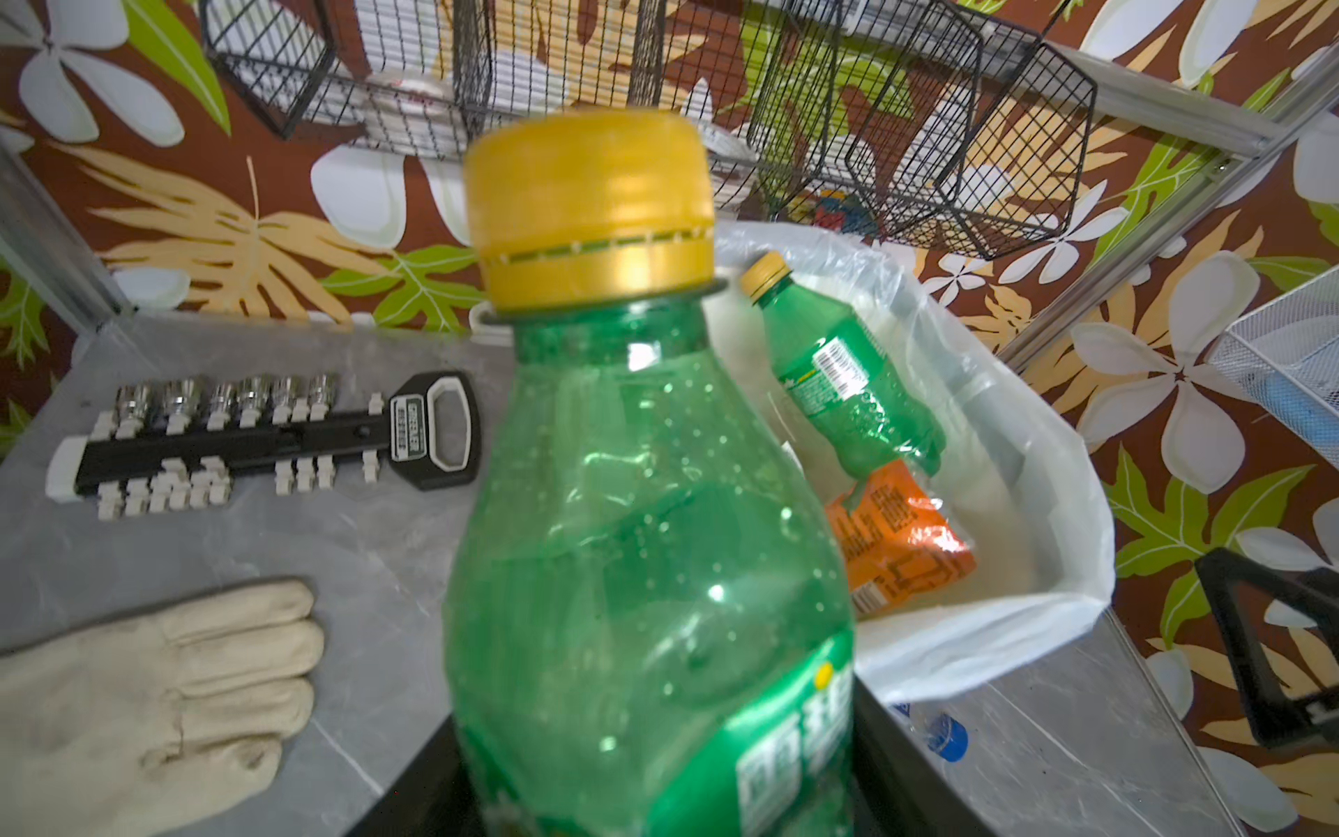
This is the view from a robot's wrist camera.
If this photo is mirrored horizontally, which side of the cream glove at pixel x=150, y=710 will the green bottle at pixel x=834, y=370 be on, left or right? Left.
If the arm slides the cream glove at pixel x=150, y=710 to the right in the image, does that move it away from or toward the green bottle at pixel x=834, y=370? Toward.
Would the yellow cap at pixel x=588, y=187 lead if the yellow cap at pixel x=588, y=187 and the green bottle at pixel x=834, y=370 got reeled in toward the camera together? Yes.
